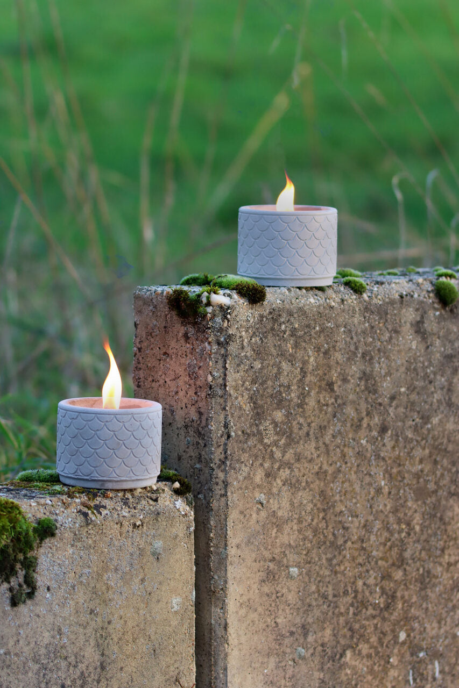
Prompt: What's larger, the candle flame located at [112, 383] or the candle rim located at [99, 408]?
Response: the candle rim

Prompt: Estimate the camera's range to the candle rim located at [99, 408]. Answer in m.
Response: 1.27 meters

Prompt: From this photo, how wide is the concrete candle holder located at [109, 442] in m?
Response: 0.10 meters

Prompt: Jaw opening for the candle flame located at [112, 383] in m?
Response: 0.02 meters

Prompt: Looking at this photo, what's the depth of the concrete candle holder located at [109, 442] in m?
Response: 1.25 meters

Prompt: Estimate depth: the candle flame located at [112, 383]. Answer in m.
Response: 1.30 meters

